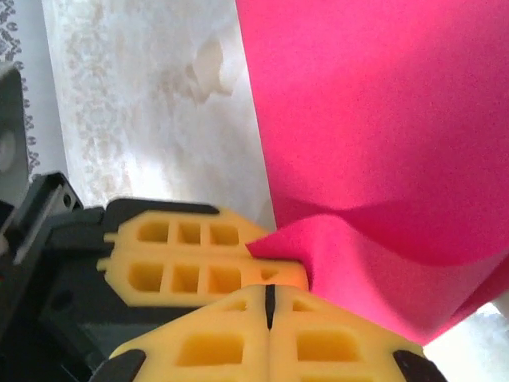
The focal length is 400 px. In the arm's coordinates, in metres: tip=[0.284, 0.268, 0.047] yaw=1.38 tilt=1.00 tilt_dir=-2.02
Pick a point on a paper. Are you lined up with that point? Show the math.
Paper: pixel (416, 44)
Going straight down, the gripper lands at: (373, 265)
Offset right in the picture ≈ 0.009 m
Offset up in the picture ≈ 0.060 m
Picture right, in the arm's axes = (cos(yaw), sin(yaw)) = (cos(1.38), sin(1.38)) = (0.190, 0.982)
Picture up, in the arm's axes = (-sin(yaw), cos(yaw)) = (-0.982, 0.190)
Move = offset right × picture right + offset up × picture up = 0.009 × (0.190, 0.982) + 0.060 × (-0.982, 0.190) = (-0.057, 0.020) m
New position = tip + move = (0.284, 0.268) + (-0.057, 0.020) = (0.227, 0.288) m
Length of the move = √((-0.057)² + 0.020²) = 0.060 m
Lined up (within 0.02 m)? 0.060 ≥ 0.02, so no
